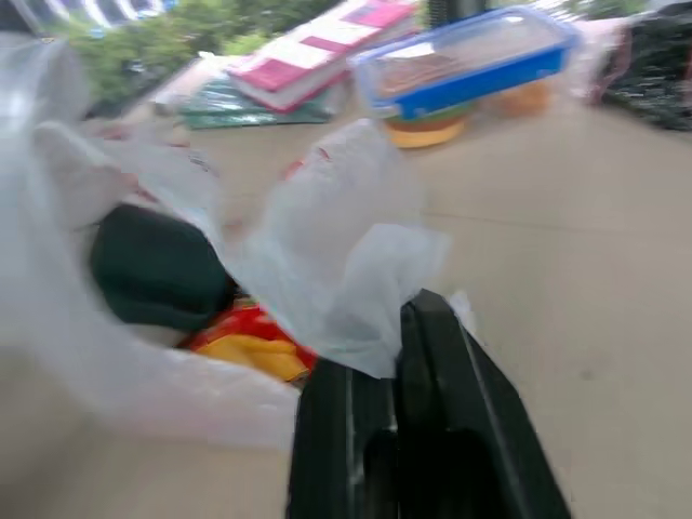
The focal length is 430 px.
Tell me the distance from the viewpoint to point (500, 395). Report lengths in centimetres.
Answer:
6.0 cm
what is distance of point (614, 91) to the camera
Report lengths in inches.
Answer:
13.1 in
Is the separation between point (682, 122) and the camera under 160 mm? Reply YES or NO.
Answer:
NO
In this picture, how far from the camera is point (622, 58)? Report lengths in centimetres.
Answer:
32.7 cm
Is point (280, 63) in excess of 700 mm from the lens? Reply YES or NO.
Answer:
NO
